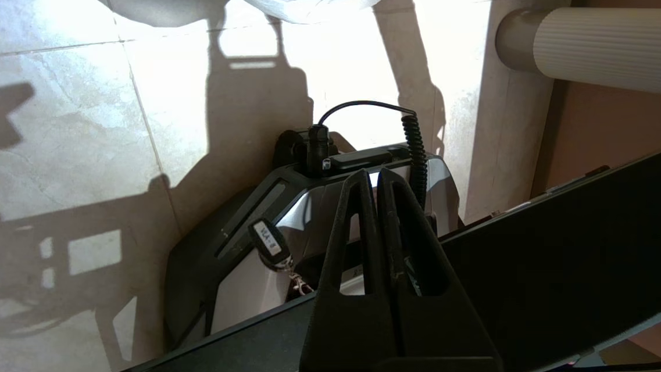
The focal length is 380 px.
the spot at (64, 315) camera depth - 56cm.
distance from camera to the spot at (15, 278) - 51cm.
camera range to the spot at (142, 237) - 59cm.
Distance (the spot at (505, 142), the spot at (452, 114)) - 29cm.
